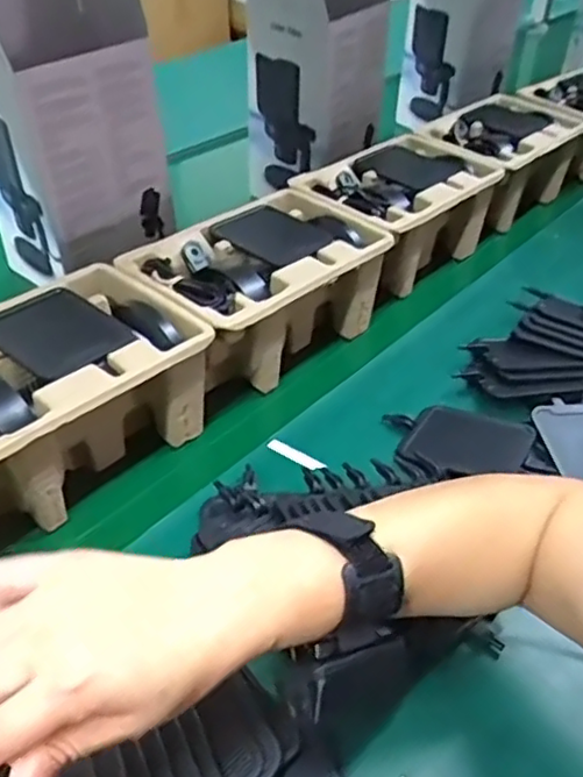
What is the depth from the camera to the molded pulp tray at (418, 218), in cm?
82.0
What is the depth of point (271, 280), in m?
0.627
